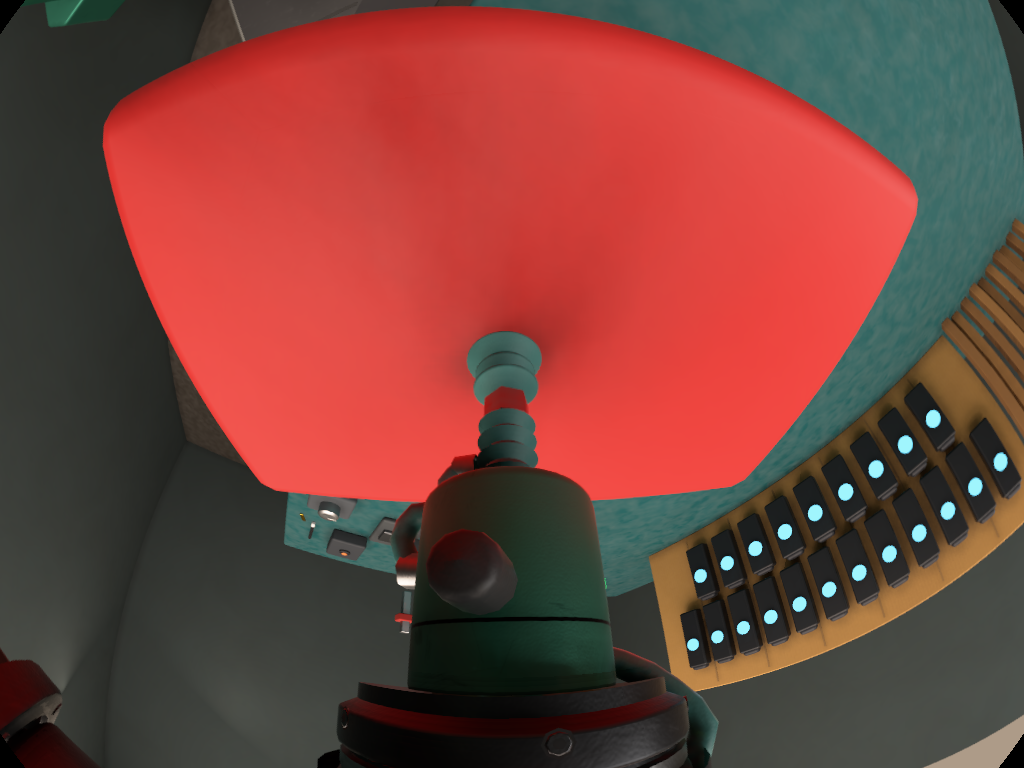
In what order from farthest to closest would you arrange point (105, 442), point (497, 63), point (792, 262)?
point (105, 442) > point (792, 262) > point (497, 63)

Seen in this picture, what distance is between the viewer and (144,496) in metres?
1.400

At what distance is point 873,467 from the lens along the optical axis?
2.278 feet

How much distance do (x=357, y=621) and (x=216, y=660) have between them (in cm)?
101.3

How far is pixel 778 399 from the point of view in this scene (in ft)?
0.493

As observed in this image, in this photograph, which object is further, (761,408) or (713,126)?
(761,408)

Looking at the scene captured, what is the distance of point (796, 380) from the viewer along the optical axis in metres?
0.142

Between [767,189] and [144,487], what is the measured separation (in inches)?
106.54

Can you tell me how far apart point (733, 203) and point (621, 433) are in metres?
0.104

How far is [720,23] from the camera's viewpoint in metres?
0.243

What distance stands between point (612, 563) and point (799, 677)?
1.494 metres

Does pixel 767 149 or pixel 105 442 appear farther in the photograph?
pixel 105 442

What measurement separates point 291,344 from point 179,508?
279.2 cm

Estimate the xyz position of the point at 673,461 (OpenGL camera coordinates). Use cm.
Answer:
(8.4, -4.0, -17.9)

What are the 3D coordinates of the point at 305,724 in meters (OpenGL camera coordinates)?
(-1.224, -2.019, -1.306)

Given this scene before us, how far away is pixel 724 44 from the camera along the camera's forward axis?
26.3cm

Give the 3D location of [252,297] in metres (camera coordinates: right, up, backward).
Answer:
(-0.083, 0.028, -0.098)

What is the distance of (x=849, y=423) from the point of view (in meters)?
0.840

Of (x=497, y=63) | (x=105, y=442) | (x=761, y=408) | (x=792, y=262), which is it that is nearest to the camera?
(x=497, y=63)

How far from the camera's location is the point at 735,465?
0.191 metres

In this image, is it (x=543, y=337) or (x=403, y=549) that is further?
(x=543, y=337)

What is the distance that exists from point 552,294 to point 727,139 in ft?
0.226

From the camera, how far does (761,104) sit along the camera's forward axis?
0.065 m
